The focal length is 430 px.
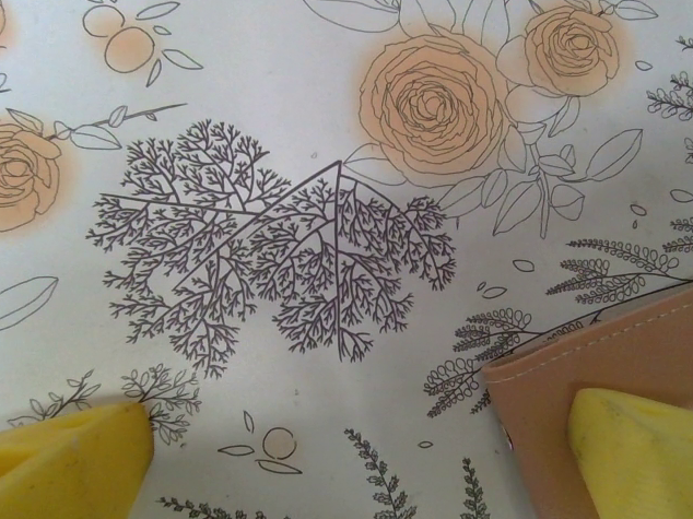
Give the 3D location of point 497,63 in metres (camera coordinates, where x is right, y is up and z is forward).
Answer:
(0.040, 0.052, 0.111)

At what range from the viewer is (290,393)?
0.322 feet

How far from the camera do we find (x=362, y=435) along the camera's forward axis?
0.098m

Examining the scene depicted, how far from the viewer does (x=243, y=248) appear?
0.102 meters

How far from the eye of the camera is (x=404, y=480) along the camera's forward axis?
0.097 m

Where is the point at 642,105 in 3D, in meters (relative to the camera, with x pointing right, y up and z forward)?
(0.079, 0.041, 0.112)

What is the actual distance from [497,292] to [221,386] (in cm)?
6.9

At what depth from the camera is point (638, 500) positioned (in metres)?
0.072

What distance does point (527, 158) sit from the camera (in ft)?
0.356

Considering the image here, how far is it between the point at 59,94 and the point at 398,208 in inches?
3.44

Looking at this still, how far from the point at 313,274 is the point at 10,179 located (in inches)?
2.95

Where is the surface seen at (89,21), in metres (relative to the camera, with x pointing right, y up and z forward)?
(-0.065, 0.060, 0.106)

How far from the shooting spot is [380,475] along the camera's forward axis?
0.097 meters

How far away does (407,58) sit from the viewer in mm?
110

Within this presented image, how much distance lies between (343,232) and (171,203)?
0.042m

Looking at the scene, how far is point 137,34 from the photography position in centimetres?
10.7

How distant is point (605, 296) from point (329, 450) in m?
0.077

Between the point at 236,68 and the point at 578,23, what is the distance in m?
0.093
